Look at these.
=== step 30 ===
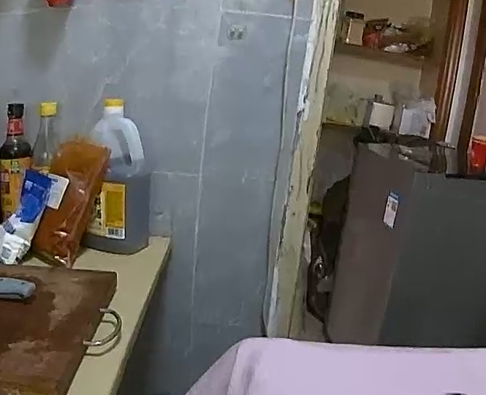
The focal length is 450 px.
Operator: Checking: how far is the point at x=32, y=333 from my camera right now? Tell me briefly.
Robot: 444 millimetres.
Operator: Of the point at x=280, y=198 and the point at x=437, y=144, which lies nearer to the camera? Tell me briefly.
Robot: The point at x=280, y=198, by the look of it.
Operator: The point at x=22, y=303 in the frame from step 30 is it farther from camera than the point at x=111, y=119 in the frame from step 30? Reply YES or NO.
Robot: NO
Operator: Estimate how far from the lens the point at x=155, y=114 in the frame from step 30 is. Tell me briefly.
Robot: Maybe 777 millimetres.
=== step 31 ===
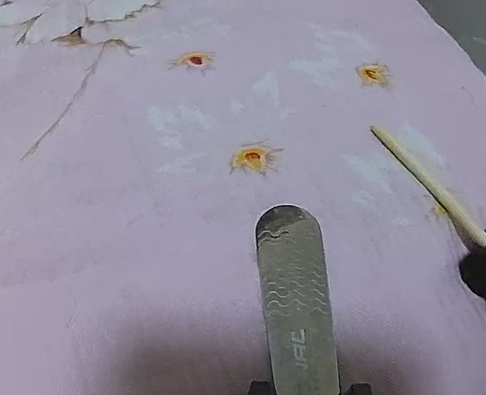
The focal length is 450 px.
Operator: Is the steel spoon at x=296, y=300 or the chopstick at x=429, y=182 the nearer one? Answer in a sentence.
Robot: The steel spoon is nearer.
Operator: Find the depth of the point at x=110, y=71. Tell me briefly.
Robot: 171 millimetres.
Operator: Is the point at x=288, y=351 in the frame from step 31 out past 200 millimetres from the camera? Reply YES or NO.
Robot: NO
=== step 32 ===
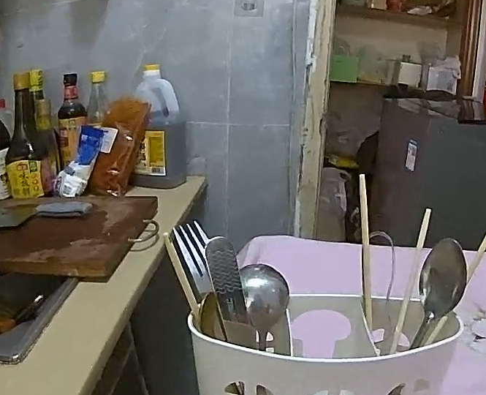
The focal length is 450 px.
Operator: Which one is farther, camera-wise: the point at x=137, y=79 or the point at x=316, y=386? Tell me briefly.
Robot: the point at x=137, y=79
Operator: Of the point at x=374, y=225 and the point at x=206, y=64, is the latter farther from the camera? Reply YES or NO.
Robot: NO
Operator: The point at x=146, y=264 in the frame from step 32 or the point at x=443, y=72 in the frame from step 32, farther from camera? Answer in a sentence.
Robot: I think the point at x=443, y=72 in the frame from step 32.
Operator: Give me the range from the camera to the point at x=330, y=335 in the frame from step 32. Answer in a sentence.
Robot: That's 332 millimetres.
